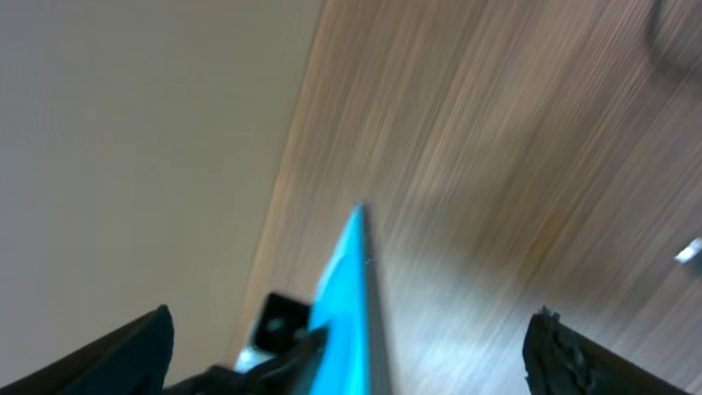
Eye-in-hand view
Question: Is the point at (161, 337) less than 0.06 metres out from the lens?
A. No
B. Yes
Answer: A

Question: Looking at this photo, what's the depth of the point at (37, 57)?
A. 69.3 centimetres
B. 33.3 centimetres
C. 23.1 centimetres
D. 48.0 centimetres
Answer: B

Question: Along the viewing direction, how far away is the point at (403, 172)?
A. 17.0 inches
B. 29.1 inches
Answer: A

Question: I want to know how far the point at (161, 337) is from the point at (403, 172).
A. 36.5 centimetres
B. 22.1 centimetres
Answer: A

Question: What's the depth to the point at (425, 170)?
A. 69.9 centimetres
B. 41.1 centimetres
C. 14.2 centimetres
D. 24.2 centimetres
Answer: B

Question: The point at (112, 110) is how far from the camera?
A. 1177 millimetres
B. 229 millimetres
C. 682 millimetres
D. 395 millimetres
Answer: D

